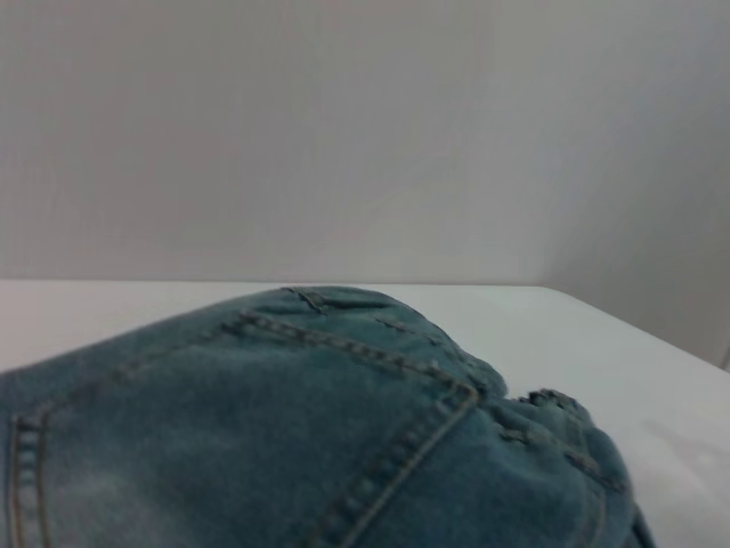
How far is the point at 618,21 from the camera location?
611 mm

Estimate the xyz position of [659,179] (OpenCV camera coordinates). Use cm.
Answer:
(33.3, -10.7, 77.2)

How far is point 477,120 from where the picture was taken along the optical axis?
56.7cm

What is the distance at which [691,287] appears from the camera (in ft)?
3.041

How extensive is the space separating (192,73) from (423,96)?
0.608 feet

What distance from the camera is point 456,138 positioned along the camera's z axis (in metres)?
0.562

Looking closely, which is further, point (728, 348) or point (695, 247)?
point (728, 348)

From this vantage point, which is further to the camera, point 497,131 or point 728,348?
point 728,348

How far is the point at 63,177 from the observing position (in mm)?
390

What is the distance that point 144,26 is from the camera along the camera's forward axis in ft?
1.263

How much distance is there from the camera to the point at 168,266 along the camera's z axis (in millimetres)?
452

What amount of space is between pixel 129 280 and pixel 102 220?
0.142 ft

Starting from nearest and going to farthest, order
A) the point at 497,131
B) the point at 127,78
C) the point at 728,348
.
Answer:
the point at 127,78
the point at 497,131
the point at 728,348

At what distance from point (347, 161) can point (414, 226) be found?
100 millimetres

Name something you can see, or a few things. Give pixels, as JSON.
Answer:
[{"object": "denim shorts", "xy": [298, 434]}]

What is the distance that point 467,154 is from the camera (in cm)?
57.7

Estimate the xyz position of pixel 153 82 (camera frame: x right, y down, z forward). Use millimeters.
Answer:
(-116, -111, 400)

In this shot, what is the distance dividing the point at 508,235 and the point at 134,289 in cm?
36.4
